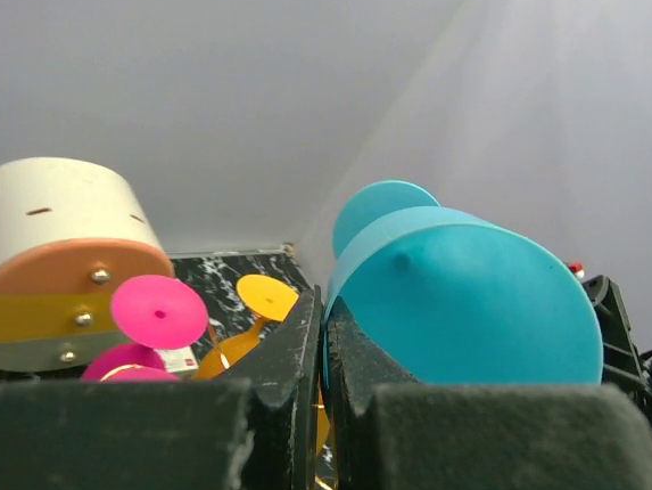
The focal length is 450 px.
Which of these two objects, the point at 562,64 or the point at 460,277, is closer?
the point at 460,277

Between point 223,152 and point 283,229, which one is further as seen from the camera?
point 283,229

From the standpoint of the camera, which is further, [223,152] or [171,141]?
[223,152]

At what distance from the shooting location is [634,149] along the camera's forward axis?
693 millimetres

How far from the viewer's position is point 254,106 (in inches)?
32.12

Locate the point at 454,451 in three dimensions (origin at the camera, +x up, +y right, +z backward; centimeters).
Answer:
(-1.4, 0.9, -3.0)

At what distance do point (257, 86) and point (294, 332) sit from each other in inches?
29.80

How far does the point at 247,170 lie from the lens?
92.0cm

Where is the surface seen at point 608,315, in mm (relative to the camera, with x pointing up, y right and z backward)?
(-51, 206, -321)

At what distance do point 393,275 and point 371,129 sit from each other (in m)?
0.919

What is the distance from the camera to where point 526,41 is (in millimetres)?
805

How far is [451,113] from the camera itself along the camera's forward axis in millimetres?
912

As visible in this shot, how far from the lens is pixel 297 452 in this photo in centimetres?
6.2

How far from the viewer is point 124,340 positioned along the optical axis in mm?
637

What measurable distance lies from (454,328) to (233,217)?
879mm

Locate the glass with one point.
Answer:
(464,295)

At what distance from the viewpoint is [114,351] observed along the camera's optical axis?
1.281ft

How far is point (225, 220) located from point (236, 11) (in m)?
0.448
